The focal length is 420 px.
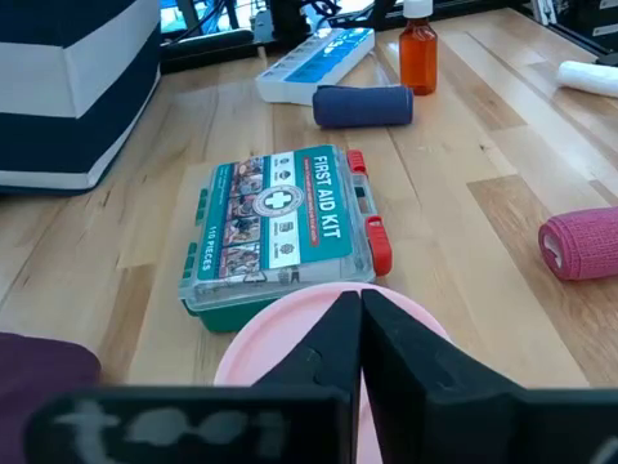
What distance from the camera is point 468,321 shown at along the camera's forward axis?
10.52 inches

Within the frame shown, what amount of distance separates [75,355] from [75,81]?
0.838ft

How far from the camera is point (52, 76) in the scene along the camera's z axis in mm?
356

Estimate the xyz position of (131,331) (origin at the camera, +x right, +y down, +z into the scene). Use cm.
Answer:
(-12.8, 7.2, 30.4)

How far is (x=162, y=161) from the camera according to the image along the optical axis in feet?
1.604

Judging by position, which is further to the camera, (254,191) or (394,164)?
(394,164)

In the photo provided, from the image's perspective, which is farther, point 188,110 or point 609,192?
point 188,110

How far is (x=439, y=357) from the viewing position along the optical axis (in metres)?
0.067

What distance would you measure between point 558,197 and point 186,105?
0.494 metres

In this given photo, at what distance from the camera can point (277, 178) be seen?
335 mm

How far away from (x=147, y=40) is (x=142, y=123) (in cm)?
11.2

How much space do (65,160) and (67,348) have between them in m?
0.234

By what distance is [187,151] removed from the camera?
0.499 m

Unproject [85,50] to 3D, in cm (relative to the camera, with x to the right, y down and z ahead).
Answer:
(-20.2, -16.4, 38.4)

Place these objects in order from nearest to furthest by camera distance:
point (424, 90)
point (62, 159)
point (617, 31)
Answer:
point (62, 159) < point (424, 90) < point (617, 31)

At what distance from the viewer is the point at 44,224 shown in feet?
1.409

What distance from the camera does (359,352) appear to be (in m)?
0.076
